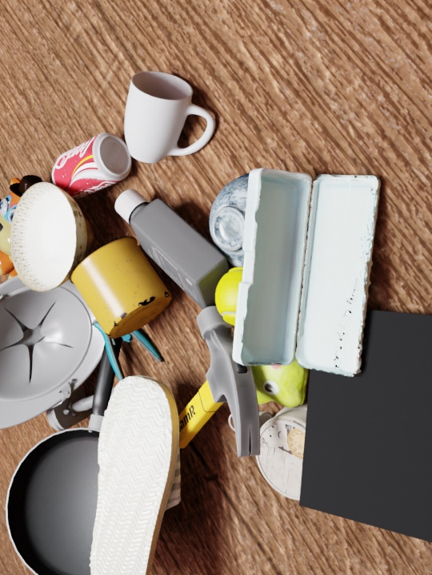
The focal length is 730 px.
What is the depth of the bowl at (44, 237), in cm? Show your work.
Endpoints: (49, 182), (49, 290)
Physical size ≈ 14.5 cm
Apparent size = 290 - 182 = 108 px
Depth = focal length * physical size / apparent size = 730 * 14.5 / 108 = 98.0 cm
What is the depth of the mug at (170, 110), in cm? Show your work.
Endpoints: (123, 120), (215, 120)
Physical size ≈ 10.6 cm
Apparent size = 215 - 123 = 92 px
Depth = focal length * physical size / apparent size = 730 * 10.6 / 92 = 84.1 cm
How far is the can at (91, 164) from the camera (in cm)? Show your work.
Endpoints: (52, 181), (126, 144)
Physical size ≈ 10.8 cm
Apparent size = sqrt((126 - 52)^2 + (181 - 144)^2) = 83 px
Depth = focal length * physical size / apparent size = 730 * 10.8 / 83 = 95.0 cm
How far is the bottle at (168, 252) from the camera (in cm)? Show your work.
Endpoints: (121, 192), (216, 287)
Physical size ≈ 15.8 cm
Apparent size = sqrt((216 - 121)^2 + (287 - 192)^2) = 134 px
Depth = focal length * physical size / apparent size = 730 * 15.8 / 134 = 86.1 cm
